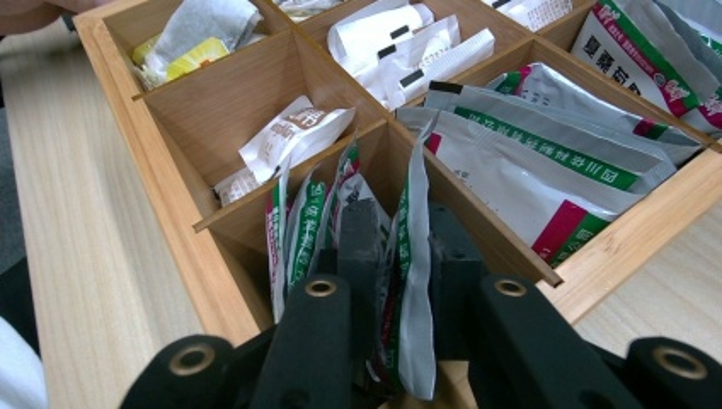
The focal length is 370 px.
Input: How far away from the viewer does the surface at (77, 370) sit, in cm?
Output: 16.3 cm
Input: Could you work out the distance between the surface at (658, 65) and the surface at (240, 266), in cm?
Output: 15.7 cm
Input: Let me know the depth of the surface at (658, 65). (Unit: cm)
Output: 12.4 cm
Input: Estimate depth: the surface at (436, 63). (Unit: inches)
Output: 5.4 in
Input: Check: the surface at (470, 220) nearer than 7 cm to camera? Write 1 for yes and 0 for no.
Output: 0
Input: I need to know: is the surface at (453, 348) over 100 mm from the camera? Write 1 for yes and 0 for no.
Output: 0
